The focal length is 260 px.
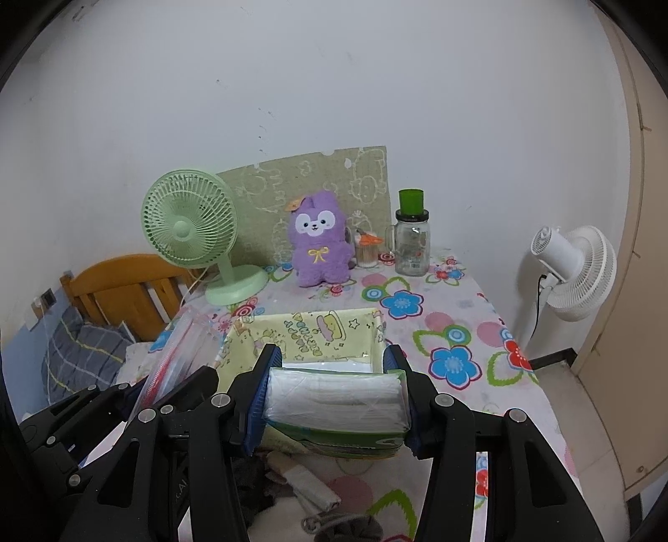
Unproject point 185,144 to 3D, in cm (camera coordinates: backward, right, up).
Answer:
(-53.4, -39.2, 37.9)

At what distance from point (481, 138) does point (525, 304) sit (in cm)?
60.6

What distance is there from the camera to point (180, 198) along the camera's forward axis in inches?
15.61

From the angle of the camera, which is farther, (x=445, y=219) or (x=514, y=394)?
(x=445, y=219)

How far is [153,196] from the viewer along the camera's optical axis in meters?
0.39

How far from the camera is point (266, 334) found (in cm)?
34.5

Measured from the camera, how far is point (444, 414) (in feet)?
0.22

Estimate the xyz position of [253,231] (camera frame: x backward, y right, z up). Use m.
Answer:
(-0.666, -0.214, 0.148)

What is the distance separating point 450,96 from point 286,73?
0.40 metres

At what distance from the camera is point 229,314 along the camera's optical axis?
0.53 m

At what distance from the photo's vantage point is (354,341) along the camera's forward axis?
33.8 centimetres

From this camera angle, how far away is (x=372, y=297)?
0.51m

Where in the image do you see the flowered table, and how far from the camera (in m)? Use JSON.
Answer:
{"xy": [455, 334], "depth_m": 0.384}

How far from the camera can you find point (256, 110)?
1.635 ft

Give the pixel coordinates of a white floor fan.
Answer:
(576, 262)

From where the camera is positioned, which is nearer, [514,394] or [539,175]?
[514,394]

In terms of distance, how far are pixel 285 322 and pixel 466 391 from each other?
0.26 meters

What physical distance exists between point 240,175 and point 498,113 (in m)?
0.71
